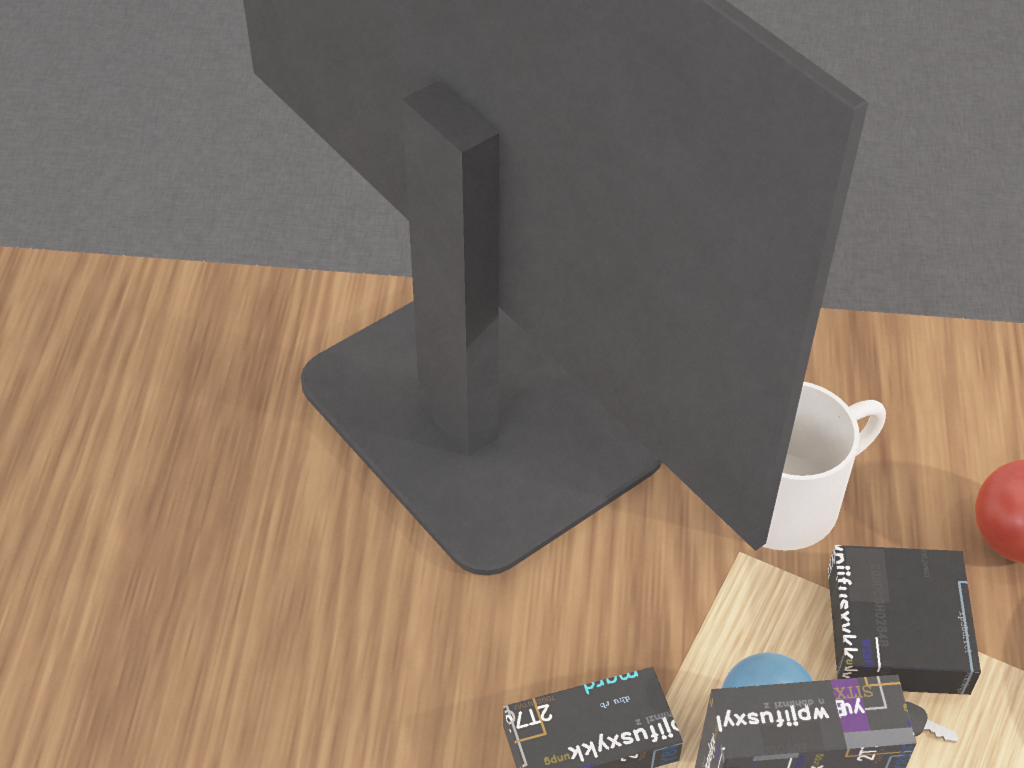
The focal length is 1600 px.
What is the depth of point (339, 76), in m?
1.00
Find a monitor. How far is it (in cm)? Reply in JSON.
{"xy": [589, 234], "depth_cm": 84.4}
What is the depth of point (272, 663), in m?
0.98
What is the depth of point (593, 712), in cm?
92.8
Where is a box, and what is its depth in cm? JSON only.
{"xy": [904, 617], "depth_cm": 96.7}
